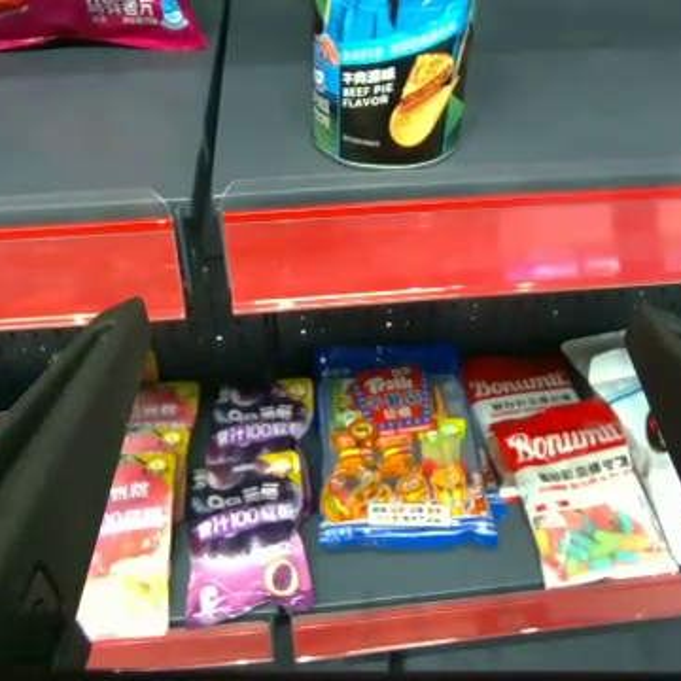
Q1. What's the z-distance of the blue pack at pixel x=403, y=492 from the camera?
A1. About 58 centimeters.

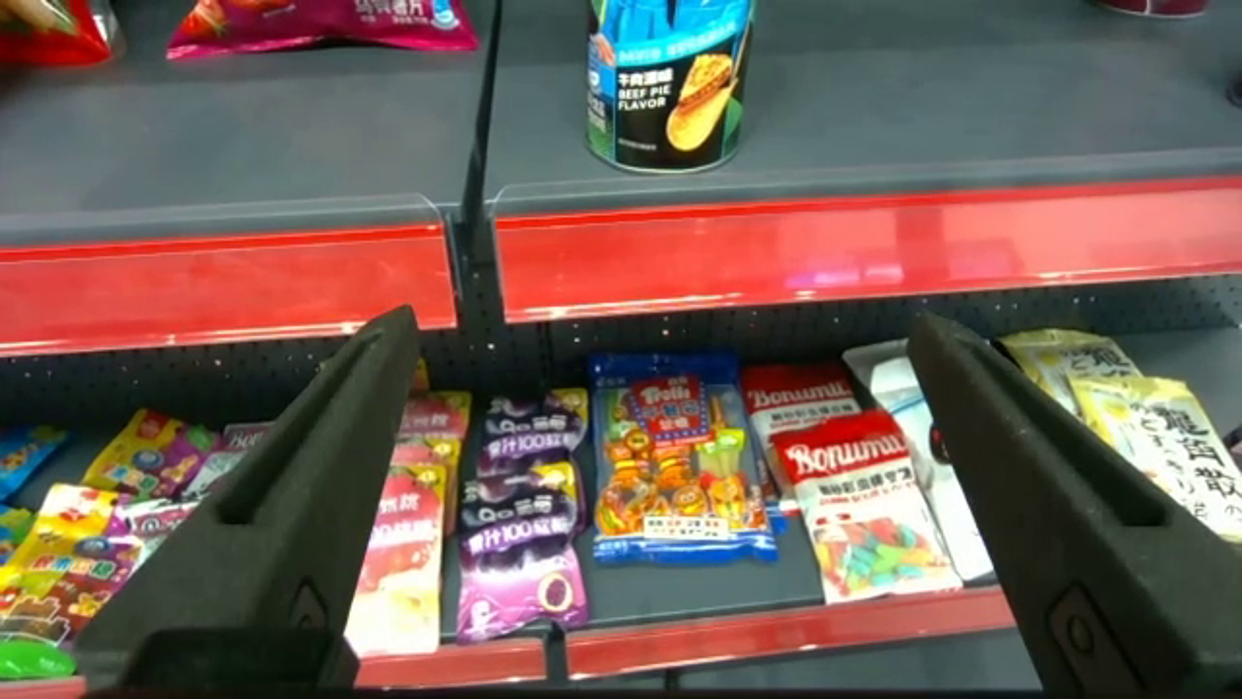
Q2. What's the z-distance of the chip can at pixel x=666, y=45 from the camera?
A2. About 22 centimeters.

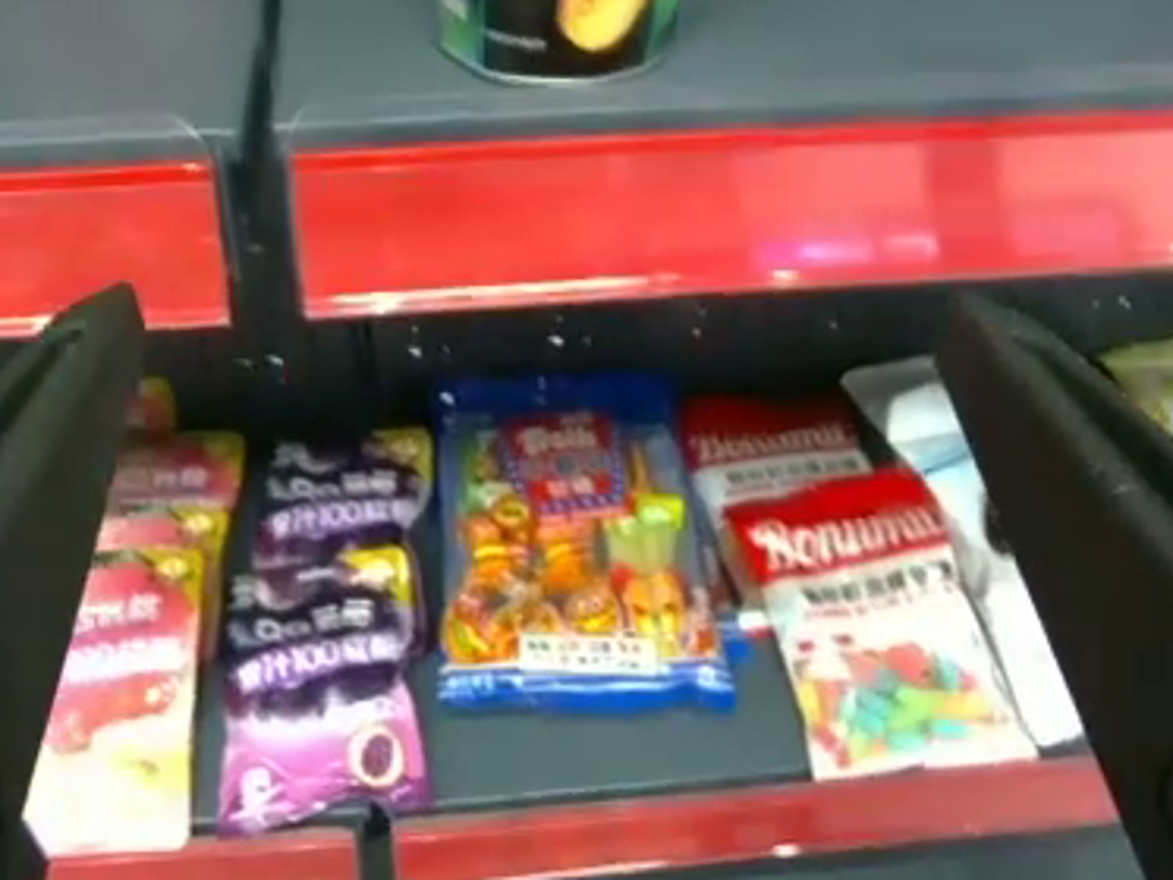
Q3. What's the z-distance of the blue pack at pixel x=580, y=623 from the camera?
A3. About 58 centimeters.

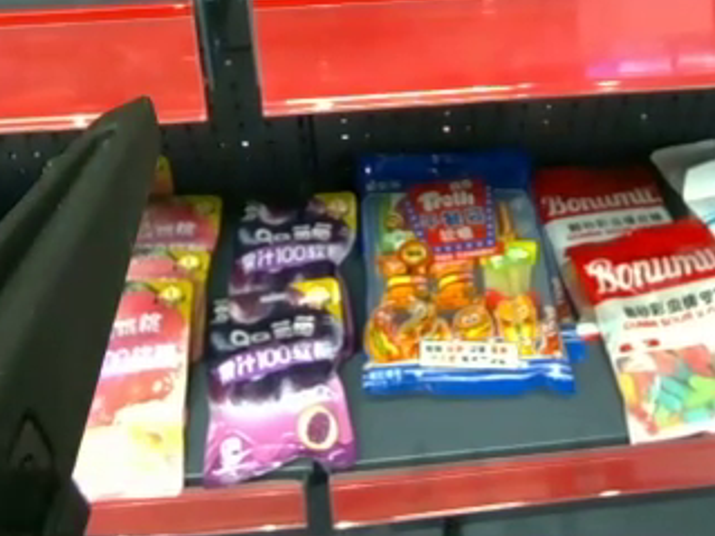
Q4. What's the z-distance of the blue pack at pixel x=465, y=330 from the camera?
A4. About 58 centimeters.

